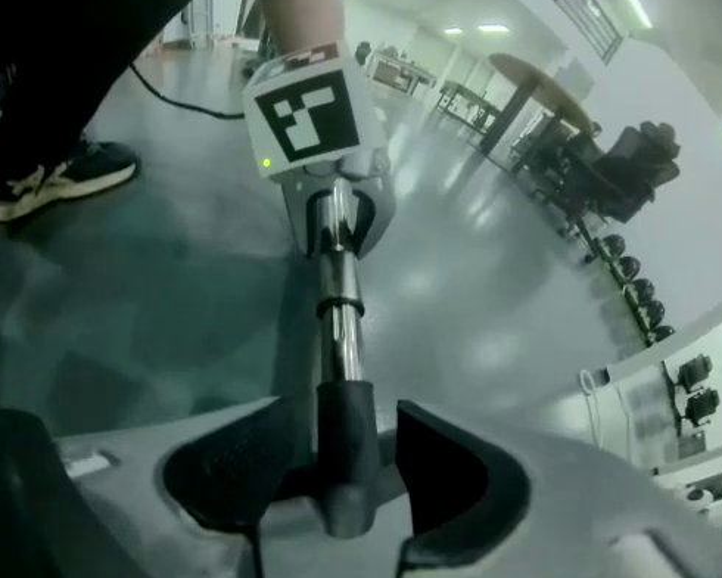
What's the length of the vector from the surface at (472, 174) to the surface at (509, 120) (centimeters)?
It's about 121.7 centimeters.
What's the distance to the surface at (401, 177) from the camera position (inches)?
22.4 inches from the camera.
